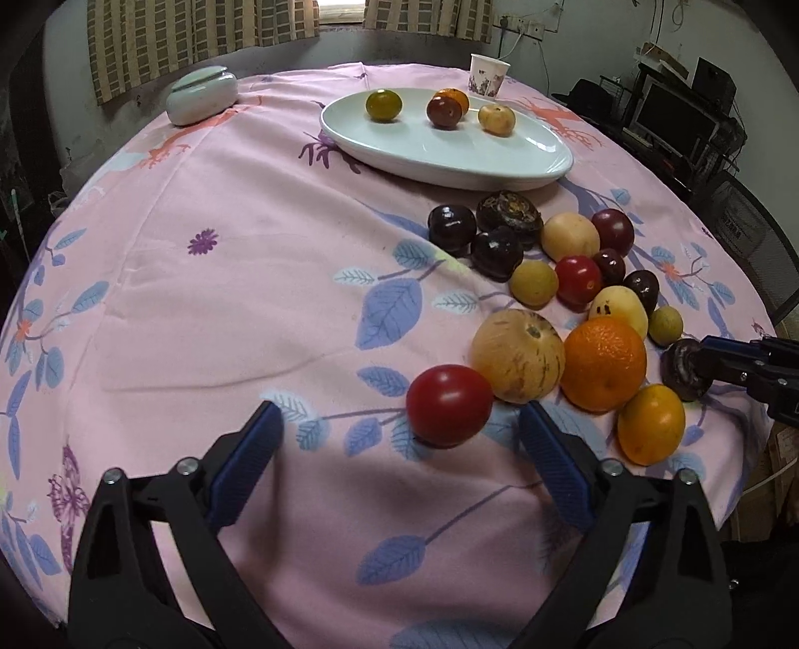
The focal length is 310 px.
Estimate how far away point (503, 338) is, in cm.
11.5
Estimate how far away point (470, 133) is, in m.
0.303
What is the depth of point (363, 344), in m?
0.142
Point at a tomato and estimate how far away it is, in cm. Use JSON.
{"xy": [448, 402], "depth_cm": 10.4}
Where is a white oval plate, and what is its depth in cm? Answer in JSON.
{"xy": [464, 156], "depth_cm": 26.2}
